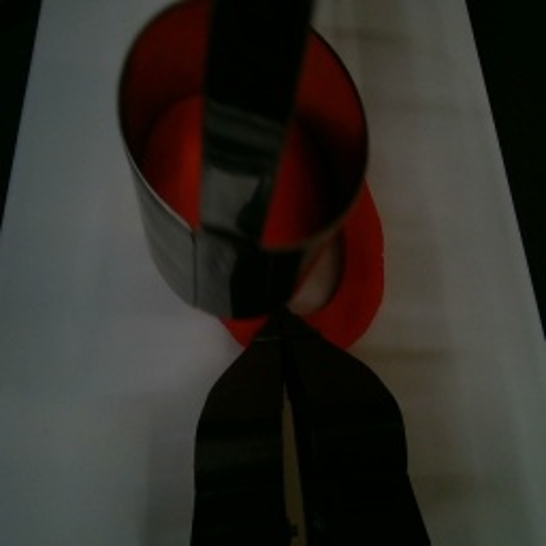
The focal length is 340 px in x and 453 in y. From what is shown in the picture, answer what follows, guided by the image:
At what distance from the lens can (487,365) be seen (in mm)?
166

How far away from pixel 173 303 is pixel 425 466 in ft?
0.42

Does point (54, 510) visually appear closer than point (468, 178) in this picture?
Yes

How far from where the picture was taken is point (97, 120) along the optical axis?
176 millimetres

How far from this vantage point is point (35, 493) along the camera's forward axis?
0.438 ft

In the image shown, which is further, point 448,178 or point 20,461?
point 448,178

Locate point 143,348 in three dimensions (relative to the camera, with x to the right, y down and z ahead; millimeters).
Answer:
(-59, 25, 151)

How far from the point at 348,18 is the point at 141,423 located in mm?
210

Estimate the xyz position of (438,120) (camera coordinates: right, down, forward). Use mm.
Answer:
(98, -69, 198)

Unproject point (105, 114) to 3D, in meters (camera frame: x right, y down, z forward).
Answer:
(-0.090, -0.065, 0.178)

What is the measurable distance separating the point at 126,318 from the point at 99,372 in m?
0.02

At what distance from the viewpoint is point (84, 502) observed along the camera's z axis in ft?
0.44

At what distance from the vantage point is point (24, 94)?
0.18 meters

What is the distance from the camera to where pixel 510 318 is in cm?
17.3

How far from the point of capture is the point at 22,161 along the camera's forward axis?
16.7cm

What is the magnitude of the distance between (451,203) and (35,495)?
22.4cm

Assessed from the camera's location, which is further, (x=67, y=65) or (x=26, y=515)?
(x=67, y=65)

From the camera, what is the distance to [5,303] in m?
0.15

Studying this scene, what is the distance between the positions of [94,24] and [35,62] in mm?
36

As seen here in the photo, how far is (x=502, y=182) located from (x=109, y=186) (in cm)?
21.8

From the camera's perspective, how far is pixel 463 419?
0.520 ft
